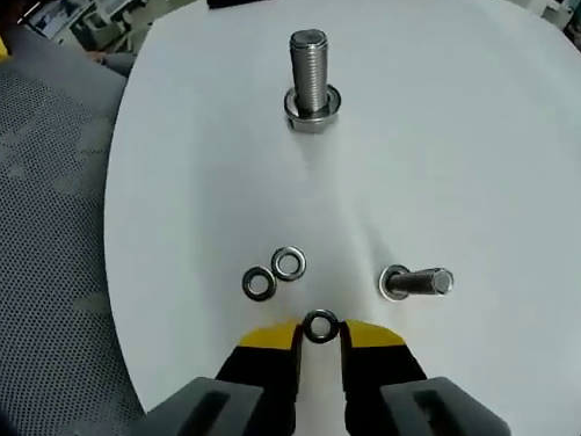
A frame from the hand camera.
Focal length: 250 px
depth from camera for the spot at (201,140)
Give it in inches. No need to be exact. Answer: Close to 7 inches.
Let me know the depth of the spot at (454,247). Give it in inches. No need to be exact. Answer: Roughly 5 inches from the viewpoint.
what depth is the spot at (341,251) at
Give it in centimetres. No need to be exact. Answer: I'd estimate 13 centimetres.
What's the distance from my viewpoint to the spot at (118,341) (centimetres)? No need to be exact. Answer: 13 centimetres or so.
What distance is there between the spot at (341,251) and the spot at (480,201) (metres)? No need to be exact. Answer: Estimated: 0.10 metres.
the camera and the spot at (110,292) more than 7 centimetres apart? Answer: yes
